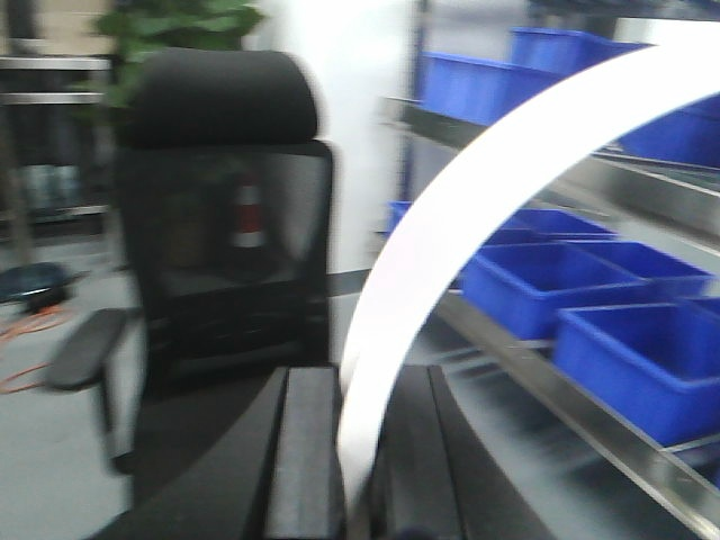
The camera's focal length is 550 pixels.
(1) Which is nearest the camera out of point (635, 518) and the white curved PVC pipe at (483, 191)?
Solution: the white curved PVC pipe at (483, 191)
(2) Which is nearest the camera out of point (257, 74) and point (488, 210)?
Solution: point (488, 210)
(3) Which is nearest the camera out of point (237, 510) and point (354, 34)?
Solution: point (237, 510)
(4) Which is nearest the camera out of point (441, 192) and point (89, 474)?
Solution: point (441, 192)
